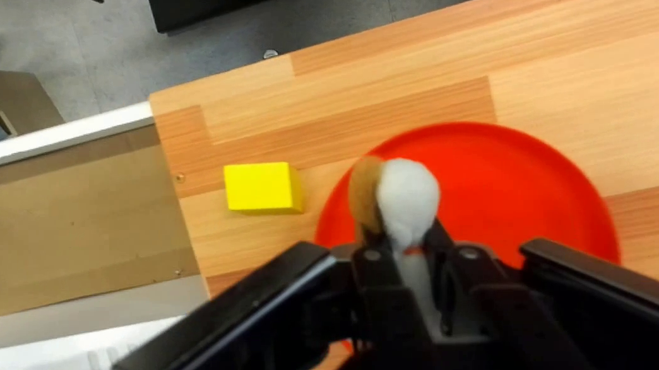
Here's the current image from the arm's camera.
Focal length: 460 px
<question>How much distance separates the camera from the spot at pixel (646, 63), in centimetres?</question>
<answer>About 27.9 centimetres.</answer>
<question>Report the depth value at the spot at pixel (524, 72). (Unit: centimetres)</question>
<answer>About 28.8 centimetres.</answer>
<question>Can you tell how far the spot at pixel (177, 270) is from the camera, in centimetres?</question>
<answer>About 44.6 centimetres.</answer>
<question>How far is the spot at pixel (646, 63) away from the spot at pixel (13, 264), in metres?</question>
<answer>About 0.563 metres.</answer>
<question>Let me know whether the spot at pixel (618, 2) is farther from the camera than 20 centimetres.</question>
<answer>Yes.</answer>
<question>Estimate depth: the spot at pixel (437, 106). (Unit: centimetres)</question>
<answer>About 29.7 centimetres.</answer>
